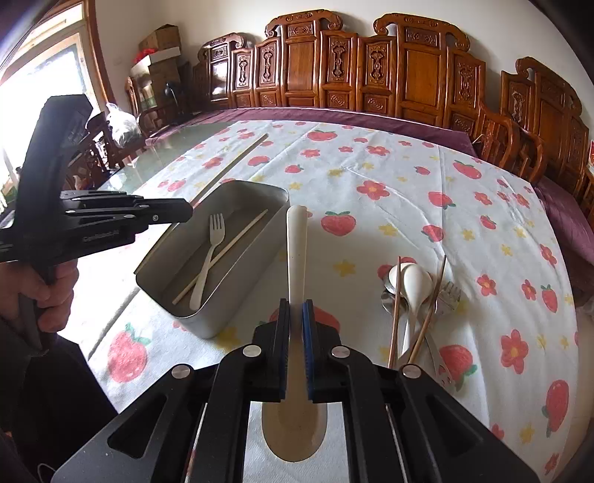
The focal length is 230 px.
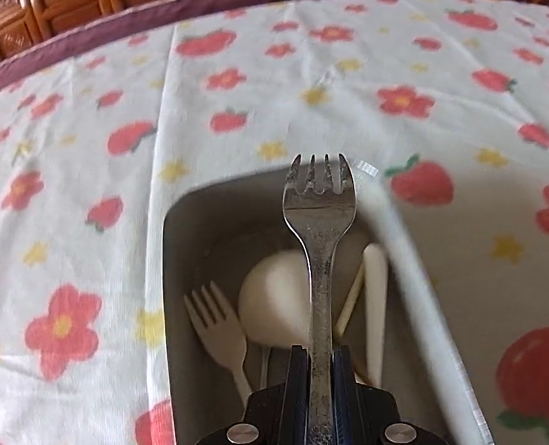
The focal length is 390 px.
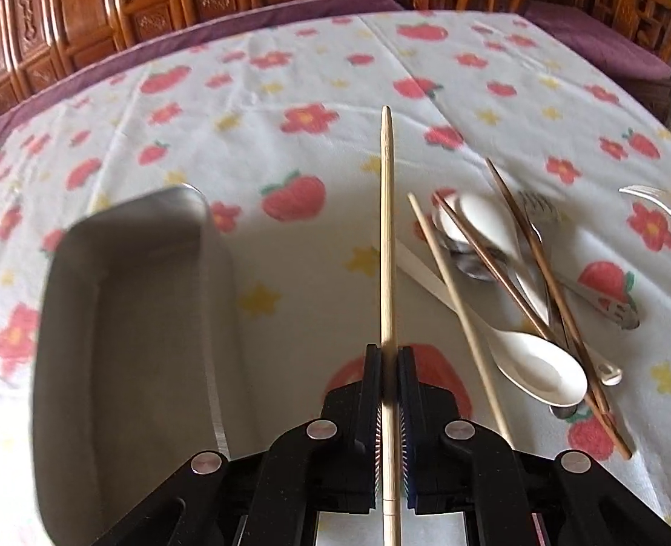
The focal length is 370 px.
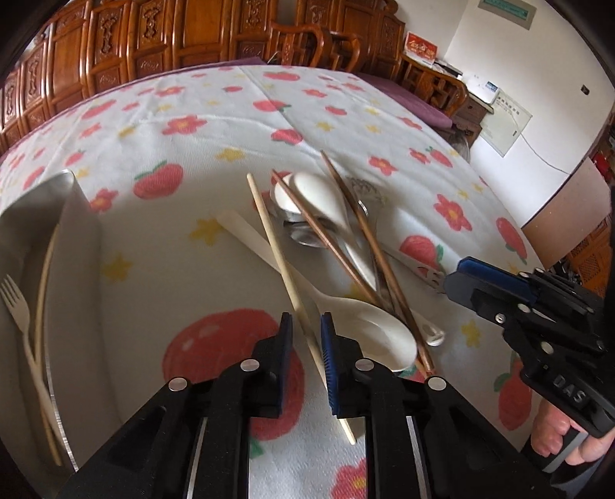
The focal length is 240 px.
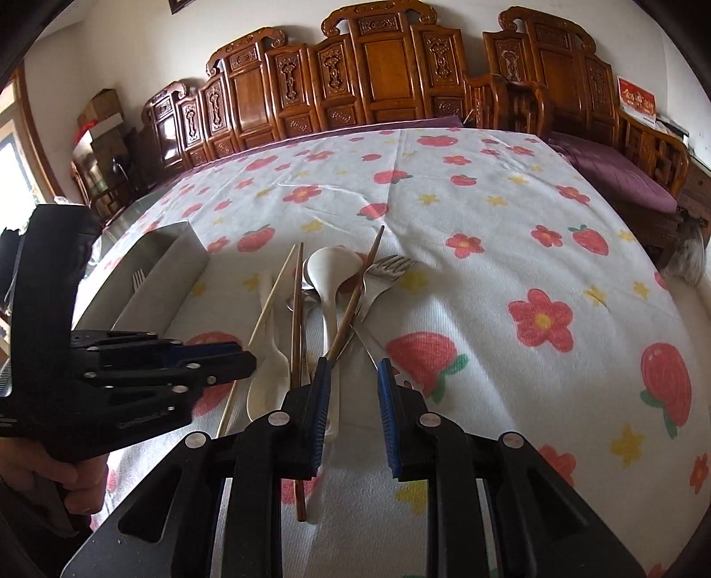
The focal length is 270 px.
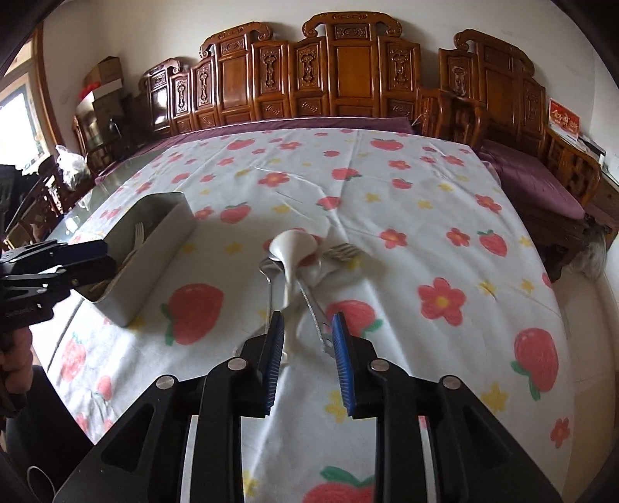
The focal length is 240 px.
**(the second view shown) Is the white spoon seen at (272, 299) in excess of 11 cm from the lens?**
Yes.

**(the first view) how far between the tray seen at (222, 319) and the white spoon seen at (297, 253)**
15.2 cm.

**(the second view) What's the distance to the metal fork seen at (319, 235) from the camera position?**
13.8 cm.

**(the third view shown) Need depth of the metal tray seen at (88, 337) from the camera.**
21.6 cm.

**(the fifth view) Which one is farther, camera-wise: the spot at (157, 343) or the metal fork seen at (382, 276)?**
The metal fork seen at (382, 276).

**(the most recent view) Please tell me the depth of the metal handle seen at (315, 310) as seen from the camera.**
22.0 cm.

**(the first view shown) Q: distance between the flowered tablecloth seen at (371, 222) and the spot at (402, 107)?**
103.0 cm.

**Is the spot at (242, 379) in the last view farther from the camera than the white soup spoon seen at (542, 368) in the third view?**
No.

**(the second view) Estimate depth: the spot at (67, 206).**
31.0 cm.

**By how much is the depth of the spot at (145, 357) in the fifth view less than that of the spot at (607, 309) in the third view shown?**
5.6 cm.

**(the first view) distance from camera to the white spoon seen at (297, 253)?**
11.0 cm.

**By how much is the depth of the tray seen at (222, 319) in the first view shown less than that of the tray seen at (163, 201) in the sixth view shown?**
11.3 cm.

